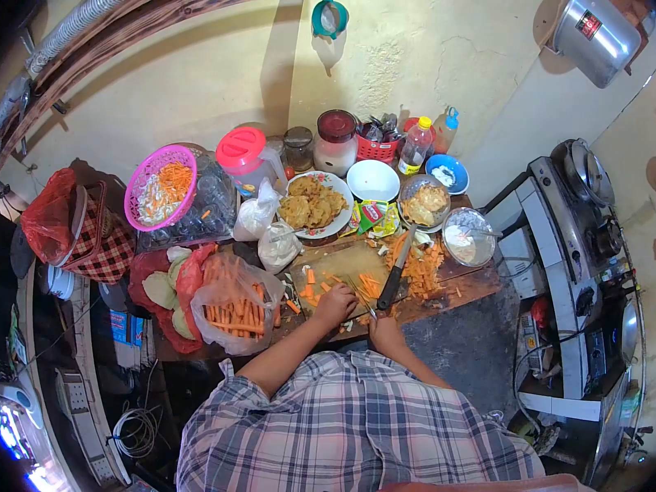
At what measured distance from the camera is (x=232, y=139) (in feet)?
1.816

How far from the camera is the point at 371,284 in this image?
64.5cm

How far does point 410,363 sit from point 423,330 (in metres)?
1.052

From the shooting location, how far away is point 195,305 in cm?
50.9

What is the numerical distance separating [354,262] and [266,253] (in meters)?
0.232

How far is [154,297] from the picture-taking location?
0.588 meters

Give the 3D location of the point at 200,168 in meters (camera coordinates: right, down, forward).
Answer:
(-0.381, -0.226, 0.661)

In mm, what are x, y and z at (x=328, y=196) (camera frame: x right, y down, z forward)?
(1, -136, 694)

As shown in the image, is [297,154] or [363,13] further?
[297,154]

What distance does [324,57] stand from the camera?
48.9 cm

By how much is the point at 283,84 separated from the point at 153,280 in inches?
25.73

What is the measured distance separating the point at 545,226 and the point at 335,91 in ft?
4.193

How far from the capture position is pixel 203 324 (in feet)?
1.627

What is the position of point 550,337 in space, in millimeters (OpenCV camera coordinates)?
(1367, 587, 1028)

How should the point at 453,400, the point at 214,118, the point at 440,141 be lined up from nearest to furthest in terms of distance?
the point at 453,400
the point at 214,118
the point at 440,141

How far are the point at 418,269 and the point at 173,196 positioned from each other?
71.5 cm

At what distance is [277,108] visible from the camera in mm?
632

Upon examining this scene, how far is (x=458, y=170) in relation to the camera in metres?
0.731

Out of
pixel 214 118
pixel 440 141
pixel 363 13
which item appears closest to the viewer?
pixel 363 13

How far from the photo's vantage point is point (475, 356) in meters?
1.334

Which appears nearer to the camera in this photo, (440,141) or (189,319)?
(189,319)

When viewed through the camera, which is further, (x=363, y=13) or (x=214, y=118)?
(x=214, y=118)

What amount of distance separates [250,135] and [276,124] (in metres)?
0.161
